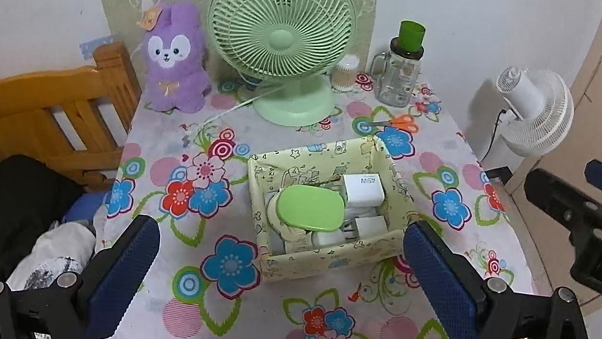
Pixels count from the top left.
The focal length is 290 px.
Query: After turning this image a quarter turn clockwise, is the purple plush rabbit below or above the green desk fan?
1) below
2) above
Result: 2)
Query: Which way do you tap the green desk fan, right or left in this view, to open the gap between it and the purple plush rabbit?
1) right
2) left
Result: 1)
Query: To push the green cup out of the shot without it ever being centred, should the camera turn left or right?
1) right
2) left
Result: 2)
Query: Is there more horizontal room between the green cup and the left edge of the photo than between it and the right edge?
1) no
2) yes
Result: 2)
